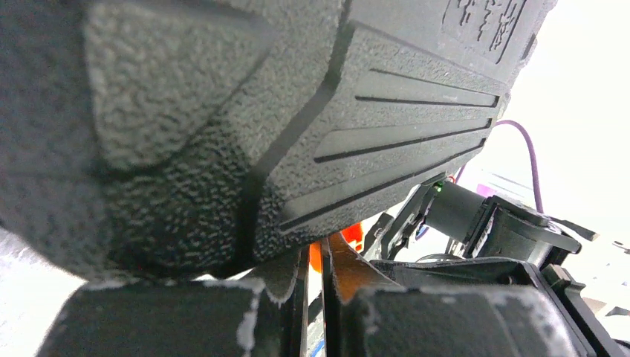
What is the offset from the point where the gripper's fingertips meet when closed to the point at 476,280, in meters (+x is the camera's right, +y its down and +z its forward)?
(0.084, 0.035, 0.019)

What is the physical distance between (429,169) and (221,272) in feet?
0.378

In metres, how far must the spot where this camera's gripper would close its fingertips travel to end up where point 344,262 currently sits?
0.063

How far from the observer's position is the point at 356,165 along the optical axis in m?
0.102

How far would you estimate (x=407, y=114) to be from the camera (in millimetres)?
110

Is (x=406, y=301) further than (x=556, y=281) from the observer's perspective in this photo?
No

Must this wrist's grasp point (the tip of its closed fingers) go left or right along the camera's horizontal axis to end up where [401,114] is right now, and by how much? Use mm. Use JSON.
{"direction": "right", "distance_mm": 29}

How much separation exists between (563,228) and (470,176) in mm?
317

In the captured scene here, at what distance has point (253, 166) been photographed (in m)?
0.069

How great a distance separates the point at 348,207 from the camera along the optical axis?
112 mm

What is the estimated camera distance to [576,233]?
32.8cm

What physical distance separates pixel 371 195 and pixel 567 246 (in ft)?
0.989

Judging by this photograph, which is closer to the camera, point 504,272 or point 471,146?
point 504,272

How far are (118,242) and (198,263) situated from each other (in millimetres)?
17

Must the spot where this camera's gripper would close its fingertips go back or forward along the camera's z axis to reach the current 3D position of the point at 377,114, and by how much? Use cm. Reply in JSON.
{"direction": "back", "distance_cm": 5.4}

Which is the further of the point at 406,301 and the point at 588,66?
the point at 588,66

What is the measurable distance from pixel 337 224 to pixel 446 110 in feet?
0.227

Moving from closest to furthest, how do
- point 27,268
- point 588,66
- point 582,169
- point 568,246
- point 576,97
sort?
point 27,268
point 568,246
point 588,66
point 576,97
point 582,169

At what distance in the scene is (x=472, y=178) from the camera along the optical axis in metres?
0.635

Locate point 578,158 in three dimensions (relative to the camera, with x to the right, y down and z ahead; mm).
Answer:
(450, -37, 556)

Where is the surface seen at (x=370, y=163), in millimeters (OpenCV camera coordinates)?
(17, -5, 109)

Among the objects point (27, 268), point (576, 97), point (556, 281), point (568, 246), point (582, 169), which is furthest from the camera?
point (582, 169)

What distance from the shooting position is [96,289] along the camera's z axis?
3.4 cm

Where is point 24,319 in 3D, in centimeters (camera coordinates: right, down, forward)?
(-8.9, 4.2, 9.6)

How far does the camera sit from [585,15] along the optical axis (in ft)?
1.396

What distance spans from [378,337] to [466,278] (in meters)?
0.159

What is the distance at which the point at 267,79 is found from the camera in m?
0.061
